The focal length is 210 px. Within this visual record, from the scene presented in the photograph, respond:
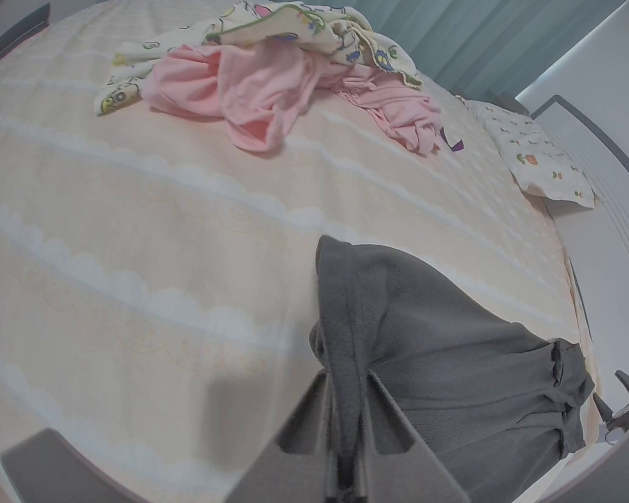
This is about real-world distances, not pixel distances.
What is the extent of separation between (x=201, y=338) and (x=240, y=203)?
3.24 inches

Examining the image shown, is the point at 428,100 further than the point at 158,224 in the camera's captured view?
Yes

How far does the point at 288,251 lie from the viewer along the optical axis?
13.2 cm

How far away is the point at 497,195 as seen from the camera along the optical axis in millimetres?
342

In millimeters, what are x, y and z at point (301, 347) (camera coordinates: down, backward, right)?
(52, -110, -8)

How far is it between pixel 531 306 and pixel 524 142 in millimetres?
725

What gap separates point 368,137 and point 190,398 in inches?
10.92

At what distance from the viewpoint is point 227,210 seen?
0.425 feet

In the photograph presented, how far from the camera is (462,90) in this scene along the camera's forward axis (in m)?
1.021

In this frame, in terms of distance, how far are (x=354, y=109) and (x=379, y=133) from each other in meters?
0.051

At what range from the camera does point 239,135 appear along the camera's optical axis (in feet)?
0.501

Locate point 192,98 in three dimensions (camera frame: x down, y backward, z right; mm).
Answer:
(-121, -138, -99)

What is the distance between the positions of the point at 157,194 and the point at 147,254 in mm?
40

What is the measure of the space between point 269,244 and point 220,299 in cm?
4.3

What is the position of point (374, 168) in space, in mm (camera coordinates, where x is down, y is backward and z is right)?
(-85, -203, 59)

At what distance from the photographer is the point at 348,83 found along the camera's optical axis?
0.793 feet

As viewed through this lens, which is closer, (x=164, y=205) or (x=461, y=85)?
(x=164, y=205)

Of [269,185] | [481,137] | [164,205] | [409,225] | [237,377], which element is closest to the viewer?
[237,377]

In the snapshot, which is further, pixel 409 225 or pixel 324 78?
pixel 324 78

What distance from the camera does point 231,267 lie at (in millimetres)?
117

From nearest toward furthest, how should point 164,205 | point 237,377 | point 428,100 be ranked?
point 237,377 < point 164,205 < point 428,100

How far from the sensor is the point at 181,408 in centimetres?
7.7

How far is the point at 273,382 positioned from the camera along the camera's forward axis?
98 millimetres
